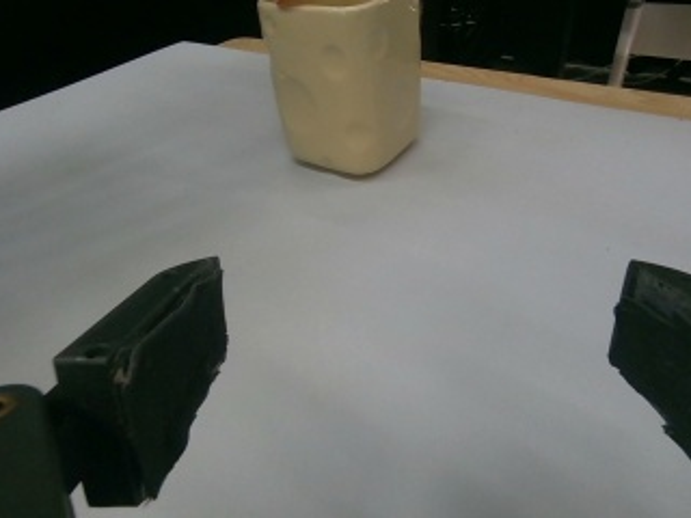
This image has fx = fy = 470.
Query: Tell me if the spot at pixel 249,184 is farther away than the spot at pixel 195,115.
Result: No.
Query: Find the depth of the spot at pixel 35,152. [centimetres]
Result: 42.1
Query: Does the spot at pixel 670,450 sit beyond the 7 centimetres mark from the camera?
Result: Yes.
